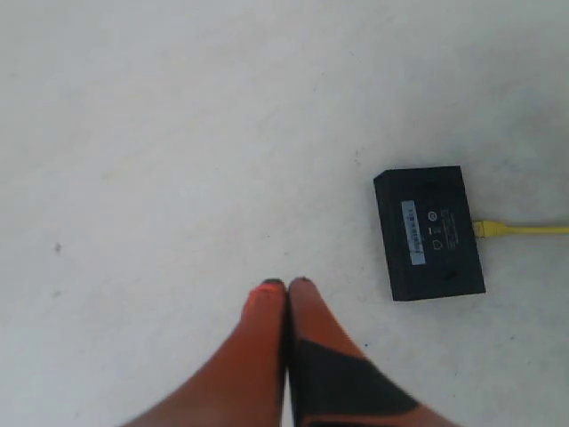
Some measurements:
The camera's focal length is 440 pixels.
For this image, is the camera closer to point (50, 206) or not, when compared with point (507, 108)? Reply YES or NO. YES
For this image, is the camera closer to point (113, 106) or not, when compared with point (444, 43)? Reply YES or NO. YES
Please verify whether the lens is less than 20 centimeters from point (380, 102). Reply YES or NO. NO
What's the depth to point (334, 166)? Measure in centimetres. 29.9
